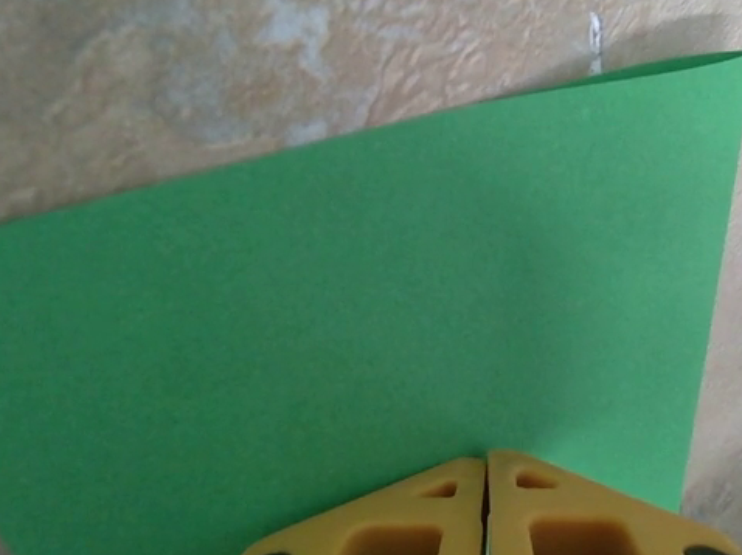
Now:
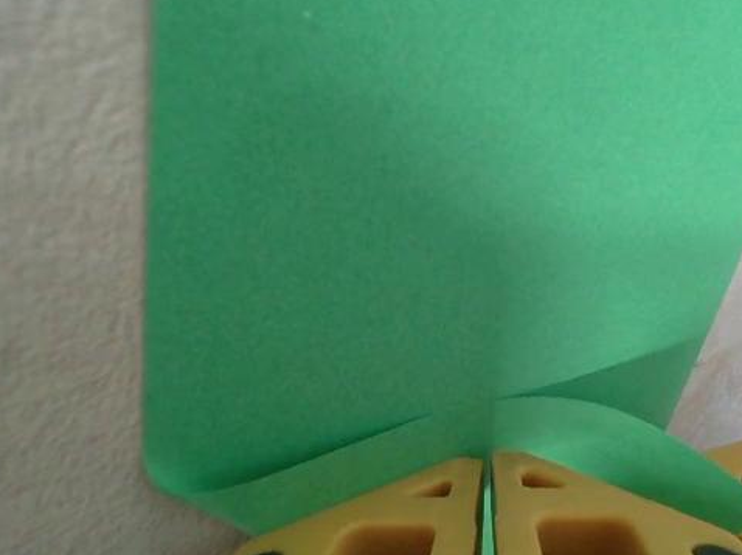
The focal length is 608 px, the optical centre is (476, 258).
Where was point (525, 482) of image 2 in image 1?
on the gripper
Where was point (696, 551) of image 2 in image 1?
on the gripper
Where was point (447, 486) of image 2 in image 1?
on the gripper
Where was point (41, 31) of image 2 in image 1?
out of view
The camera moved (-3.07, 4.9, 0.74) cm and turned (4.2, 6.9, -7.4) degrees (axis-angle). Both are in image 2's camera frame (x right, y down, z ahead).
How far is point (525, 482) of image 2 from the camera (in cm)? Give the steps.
In image 1: it moves with the camera, so can't triangulate
Depth by eye: about 8.2 cm
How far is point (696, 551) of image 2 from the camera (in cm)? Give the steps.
In image 1: it moves with the camera, so can't triangulate
Depth by eye: about 6.3 cm
